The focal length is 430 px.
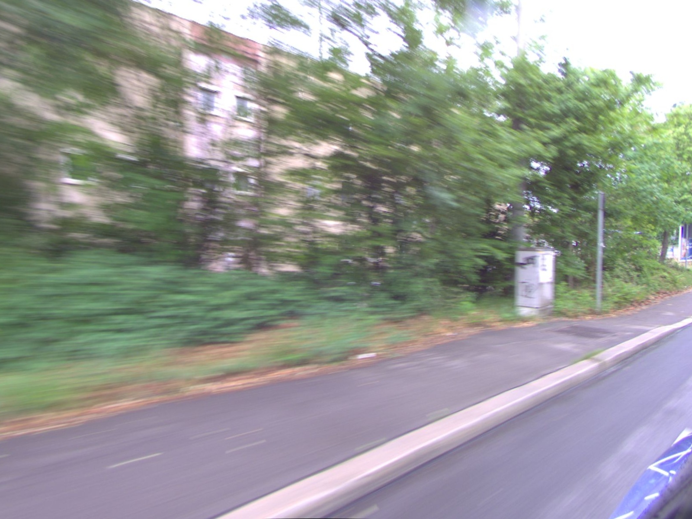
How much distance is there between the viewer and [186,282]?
232 inches

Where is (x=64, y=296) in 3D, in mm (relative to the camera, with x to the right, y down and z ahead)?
(-3181, 402, 4649)

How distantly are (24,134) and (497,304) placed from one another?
988cm

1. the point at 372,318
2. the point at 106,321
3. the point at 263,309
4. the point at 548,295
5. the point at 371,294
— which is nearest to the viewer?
the point at 106,321

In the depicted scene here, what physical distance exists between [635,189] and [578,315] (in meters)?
8.21

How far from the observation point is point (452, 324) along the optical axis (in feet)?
24.8

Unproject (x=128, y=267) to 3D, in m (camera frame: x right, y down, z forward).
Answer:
(-3.05, 0.10, 5.82)

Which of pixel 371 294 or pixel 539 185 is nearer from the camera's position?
pixel 371 294

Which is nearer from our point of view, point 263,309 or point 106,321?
point 106,321

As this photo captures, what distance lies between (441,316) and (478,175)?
99.9 inches

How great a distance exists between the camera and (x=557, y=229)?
39.4ft

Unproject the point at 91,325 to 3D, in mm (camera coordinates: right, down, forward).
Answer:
(-2786, 702, 4535)

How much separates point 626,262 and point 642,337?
399 inches

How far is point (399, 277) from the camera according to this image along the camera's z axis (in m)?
7.68

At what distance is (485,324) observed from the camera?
8.14m

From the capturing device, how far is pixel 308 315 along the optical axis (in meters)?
6.32

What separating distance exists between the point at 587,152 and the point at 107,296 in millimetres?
10666

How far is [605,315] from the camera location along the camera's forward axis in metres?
10.5

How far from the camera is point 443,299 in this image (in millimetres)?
8954

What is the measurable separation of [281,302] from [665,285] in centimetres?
1718

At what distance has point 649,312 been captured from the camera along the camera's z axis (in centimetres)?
1169

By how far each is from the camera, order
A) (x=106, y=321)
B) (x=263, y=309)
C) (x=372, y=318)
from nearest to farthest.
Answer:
(x=106, y=321) → (x=263, y=309) → (x=372, y=318)
